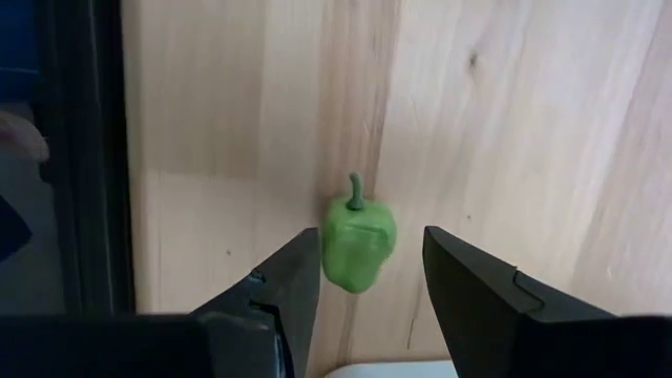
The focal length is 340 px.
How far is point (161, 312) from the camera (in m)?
0.14
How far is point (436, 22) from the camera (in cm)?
12.5
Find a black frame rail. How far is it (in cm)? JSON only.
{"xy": [85, 158], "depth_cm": 12.5}
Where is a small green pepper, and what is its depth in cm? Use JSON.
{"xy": [358, 242], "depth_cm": 11.8}
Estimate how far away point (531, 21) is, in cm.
12.7
